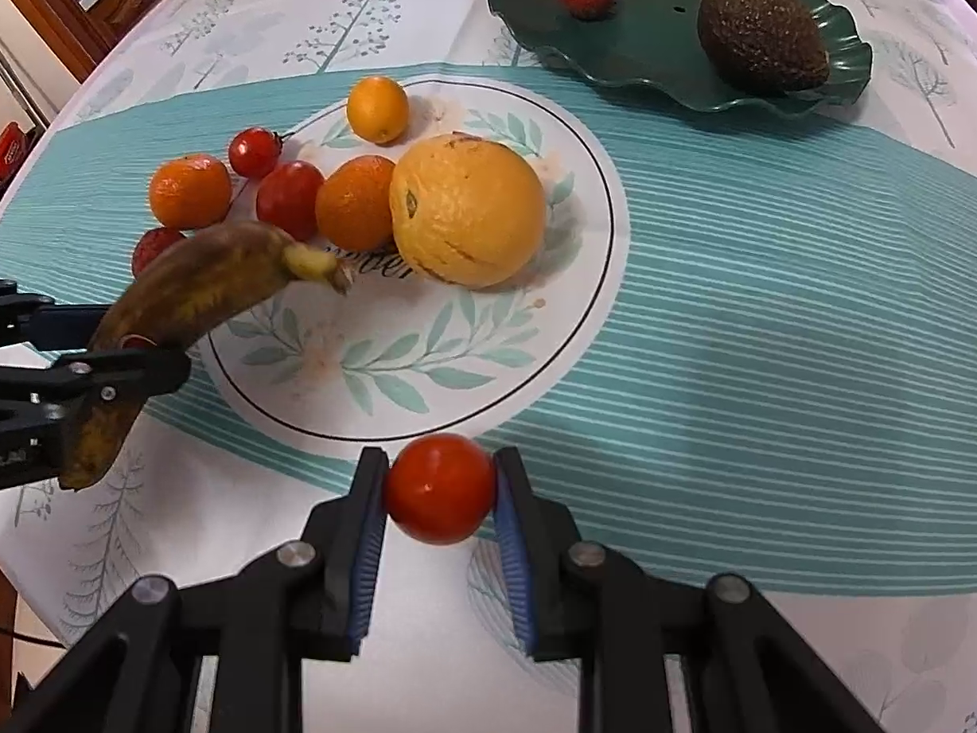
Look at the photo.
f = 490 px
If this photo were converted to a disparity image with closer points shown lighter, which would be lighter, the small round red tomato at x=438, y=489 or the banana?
the small round red tomato
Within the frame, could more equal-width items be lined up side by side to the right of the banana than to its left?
yes
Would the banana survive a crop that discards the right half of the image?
yes
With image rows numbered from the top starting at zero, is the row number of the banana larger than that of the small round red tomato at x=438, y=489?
no
